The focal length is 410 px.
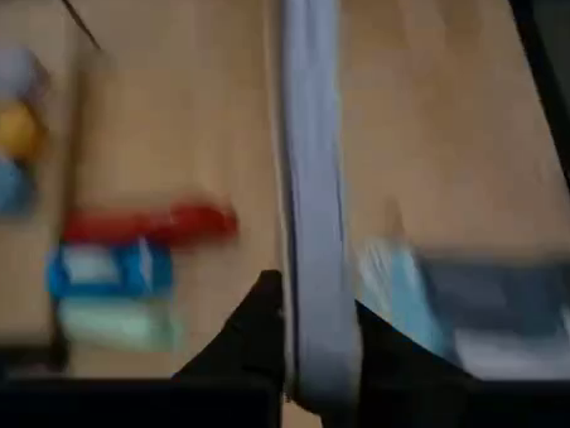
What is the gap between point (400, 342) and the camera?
6.9 centimetres

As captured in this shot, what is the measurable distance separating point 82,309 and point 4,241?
12.5cm

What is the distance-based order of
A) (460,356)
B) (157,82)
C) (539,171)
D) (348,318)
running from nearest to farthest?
1. (348,318)
2. (460,356)
3. (539,171)
4. (157,82)

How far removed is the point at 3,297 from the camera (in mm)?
389

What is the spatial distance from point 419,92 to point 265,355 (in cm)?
46.1

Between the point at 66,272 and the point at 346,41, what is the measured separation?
0.41m

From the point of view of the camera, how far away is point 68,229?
40.9 centimetres

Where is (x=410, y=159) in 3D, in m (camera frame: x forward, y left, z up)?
(0.444, -0.132, 0.057)

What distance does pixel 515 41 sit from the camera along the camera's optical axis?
0.48 metres

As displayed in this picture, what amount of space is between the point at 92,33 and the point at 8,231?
30.4 centimetres

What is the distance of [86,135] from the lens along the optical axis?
49.6 cm

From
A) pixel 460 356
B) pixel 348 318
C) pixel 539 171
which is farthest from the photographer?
pixel 539 171

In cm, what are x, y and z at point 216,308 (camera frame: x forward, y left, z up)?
(41.2, 7.1, -9.7)

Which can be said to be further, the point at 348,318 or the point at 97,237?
the point at 97,237

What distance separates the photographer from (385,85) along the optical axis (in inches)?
18.75

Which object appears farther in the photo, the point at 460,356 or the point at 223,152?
the point at 223,152

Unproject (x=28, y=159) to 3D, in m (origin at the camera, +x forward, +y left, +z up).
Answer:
(0.421, 0.279, 0.059)

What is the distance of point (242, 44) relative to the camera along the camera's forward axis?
1.689 feet

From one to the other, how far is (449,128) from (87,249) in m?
0.40

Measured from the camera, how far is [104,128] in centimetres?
49.7

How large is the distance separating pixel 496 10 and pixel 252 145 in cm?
32.5

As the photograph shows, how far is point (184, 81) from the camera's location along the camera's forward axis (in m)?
0.51

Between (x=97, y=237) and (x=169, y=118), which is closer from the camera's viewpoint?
(x=97, y=237)
